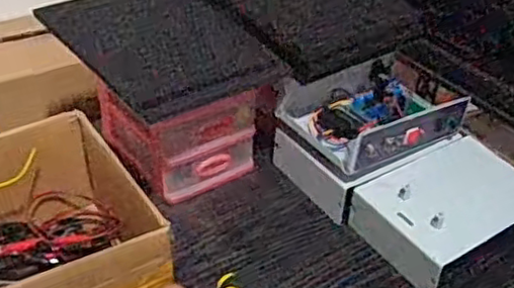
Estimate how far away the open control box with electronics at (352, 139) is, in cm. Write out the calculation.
Opposite edges: (322, 211), (467, 98)
True size: about 23.6 cm
Apparent size = sqrt((467 - 322)^2 + (211 - 98)^2) = 184 px
Focal length: about 640 px
Depth = focal length * true size / apparent size = 640 * 23.6 / 184 = 82.1 cm
